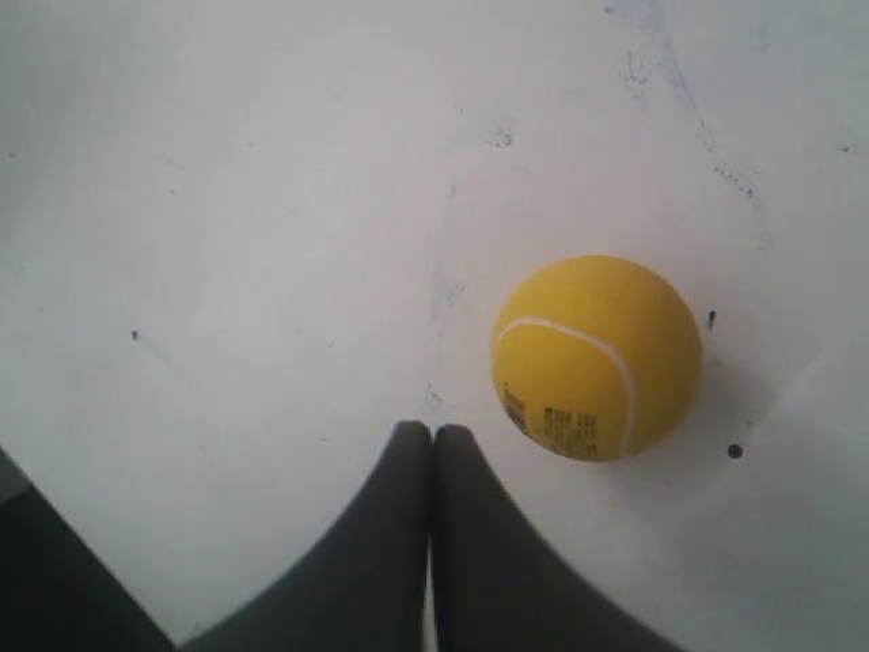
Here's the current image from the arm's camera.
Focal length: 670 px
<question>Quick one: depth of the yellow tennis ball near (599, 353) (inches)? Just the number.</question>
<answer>6.7</answer>
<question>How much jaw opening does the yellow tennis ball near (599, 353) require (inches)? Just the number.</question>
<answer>2.2</answer>
